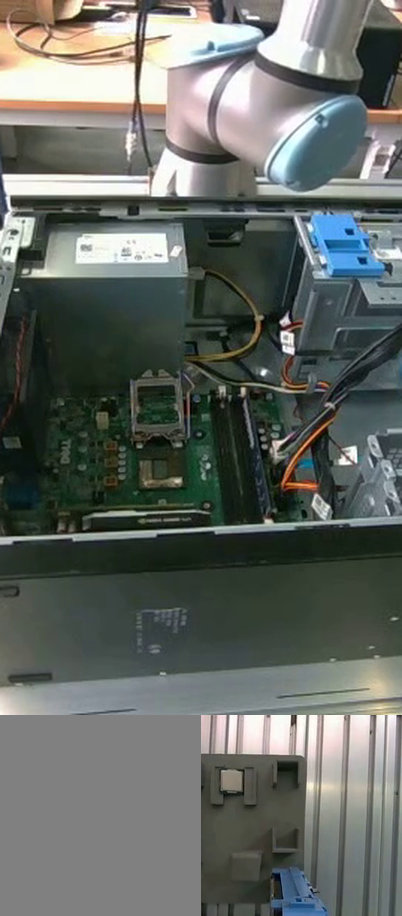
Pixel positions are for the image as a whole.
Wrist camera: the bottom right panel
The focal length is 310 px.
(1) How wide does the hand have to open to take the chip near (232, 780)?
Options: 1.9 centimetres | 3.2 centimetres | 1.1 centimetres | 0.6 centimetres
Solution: 3.2 centimetres
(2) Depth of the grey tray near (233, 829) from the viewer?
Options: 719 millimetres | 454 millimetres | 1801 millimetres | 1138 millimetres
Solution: 454 millimetres
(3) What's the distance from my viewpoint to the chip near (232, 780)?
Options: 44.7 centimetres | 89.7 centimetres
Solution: 44.7 centimetres
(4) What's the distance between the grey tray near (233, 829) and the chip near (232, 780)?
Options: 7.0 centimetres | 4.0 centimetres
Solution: 7.0 centimetres
